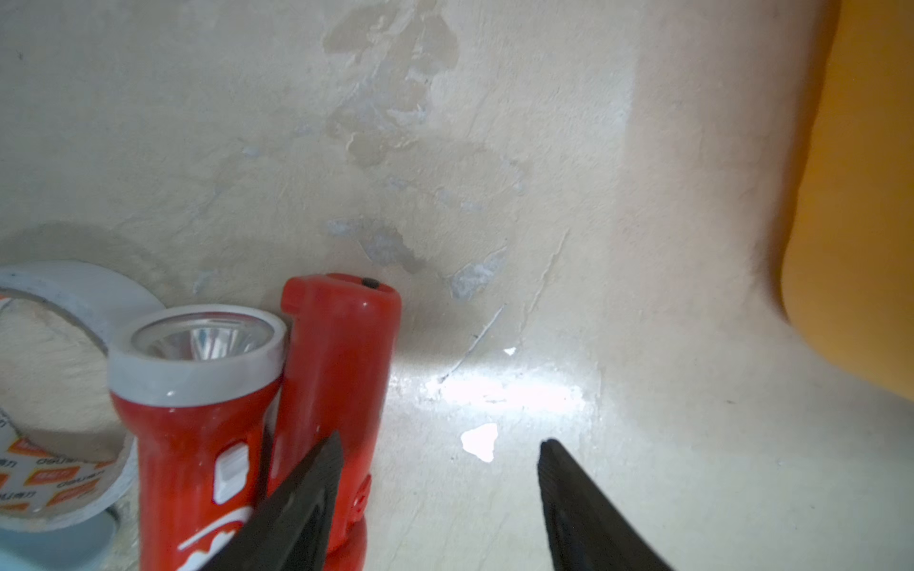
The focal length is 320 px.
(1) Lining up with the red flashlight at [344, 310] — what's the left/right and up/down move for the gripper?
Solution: Left by 31 mm, then up by 34 mm
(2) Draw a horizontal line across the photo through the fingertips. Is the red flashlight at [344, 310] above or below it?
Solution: Above
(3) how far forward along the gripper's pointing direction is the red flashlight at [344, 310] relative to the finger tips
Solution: 23 mm
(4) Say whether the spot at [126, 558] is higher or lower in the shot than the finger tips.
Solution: Lower
